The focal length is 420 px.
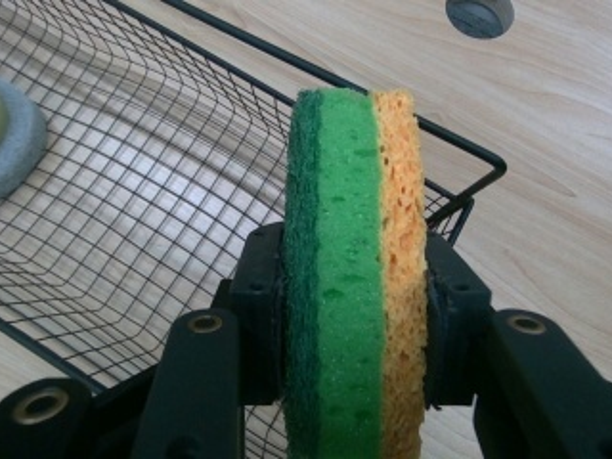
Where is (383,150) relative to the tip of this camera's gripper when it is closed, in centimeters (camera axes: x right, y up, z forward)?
(0.6, 2.2, -3.2)

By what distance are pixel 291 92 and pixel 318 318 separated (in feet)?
0.768

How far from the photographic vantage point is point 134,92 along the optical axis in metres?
0.274

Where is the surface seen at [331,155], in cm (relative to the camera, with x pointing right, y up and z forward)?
(0.5, 1.4, 7.9)

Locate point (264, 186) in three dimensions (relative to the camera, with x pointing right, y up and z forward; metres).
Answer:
(-0.026, 0.027, 0.261)

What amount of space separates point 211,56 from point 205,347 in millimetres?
166

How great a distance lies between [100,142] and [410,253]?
25.0 centimetres

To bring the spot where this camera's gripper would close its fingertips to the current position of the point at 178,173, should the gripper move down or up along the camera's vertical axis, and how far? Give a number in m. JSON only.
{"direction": "up", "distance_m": 0.042}

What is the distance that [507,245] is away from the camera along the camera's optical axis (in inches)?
10.11

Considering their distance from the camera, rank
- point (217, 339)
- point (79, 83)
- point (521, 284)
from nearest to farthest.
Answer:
point (217, 339) → point (521, 284) → point (79, 83)

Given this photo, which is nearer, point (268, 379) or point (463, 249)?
point (268, 379)

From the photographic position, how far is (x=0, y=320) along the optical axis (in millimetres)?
159

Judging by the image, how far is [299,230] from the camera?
0.258 ft

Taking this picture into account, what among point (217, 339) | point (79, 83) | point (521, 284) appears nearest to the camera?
point (217, 339)

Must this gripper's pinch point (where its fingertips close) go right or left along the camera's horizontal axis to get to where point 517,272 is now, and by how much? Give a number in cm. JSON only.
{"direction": "right", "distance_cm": 12.0}

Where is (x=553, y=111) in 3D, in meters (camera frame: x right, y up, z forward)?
(0.169, 0.080, 0.282)

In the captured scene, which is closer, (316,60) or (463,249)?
(463,249)

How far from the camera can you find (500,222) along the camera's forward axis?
26.0cm

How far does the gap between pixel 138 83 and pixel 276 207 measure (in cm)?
12.9

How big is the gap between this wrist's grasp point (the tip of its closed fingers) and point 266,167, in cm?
16.2

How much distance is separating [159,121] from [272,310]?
0.758 feet

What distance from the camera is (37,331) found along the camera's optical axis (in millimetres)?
235

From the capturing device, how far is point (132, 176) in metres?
0.260

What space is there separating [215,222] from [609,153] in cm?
26.2

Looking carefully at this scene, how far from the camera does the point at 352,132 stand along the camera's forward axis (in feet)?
0.266

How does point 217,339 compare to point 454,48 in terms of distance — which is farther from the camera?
point 454,48

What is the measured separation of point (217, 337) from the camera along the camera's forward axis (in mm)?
68
